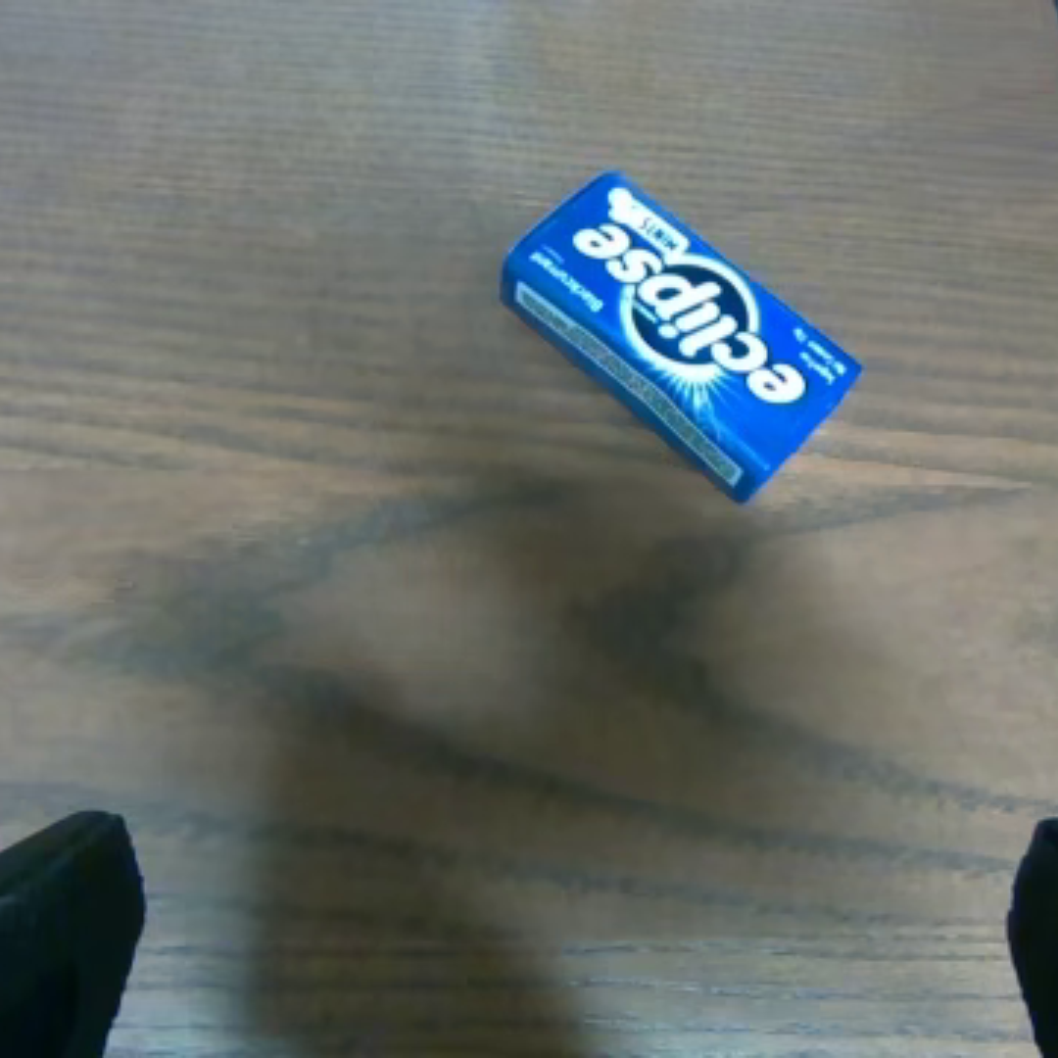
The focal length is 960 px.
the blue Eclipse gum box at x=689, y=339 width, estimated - 4 cm
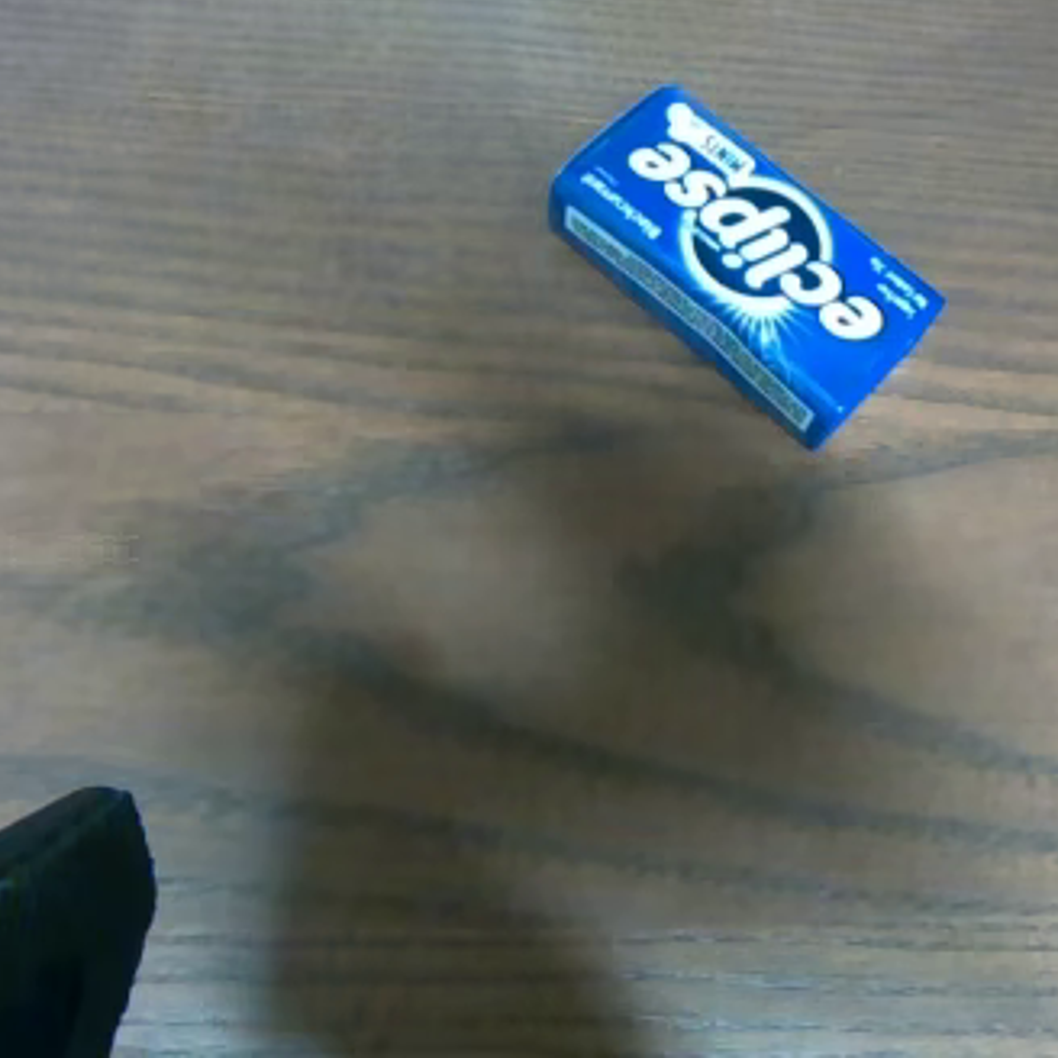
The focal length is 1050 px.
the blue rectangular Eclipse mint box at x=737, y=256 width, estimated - 4 cm
